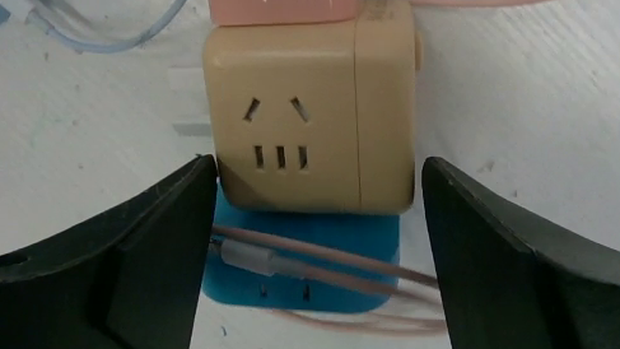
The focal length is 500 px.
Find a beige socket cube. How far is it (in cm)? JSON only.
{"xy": [311, 101], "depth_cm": 13.4}
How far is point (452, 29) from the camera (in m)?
0.179
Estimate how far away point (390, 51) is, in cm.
12.8
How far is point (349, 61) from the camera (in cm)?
13.0
